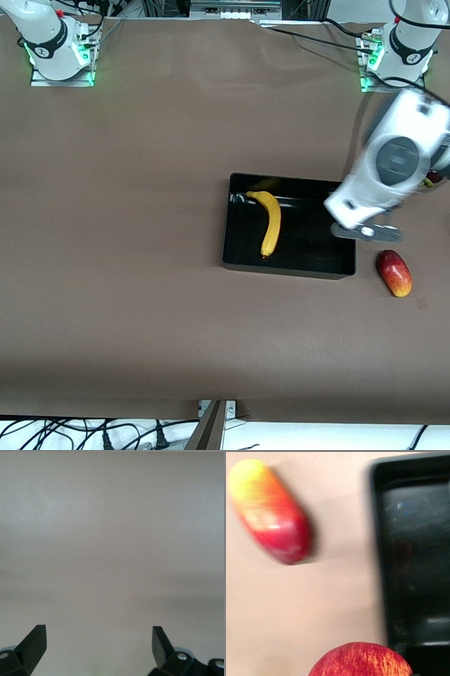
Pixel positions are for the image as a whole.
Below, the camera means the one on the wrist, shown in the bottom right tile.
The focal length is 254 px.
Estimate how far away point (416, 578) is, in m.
0.327
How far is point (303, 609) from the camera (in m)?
0.361
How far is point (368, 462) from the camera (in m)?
0.289
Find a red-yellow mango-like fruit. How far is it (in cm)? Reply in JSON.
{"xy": [269, 509], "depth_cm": 26.9}
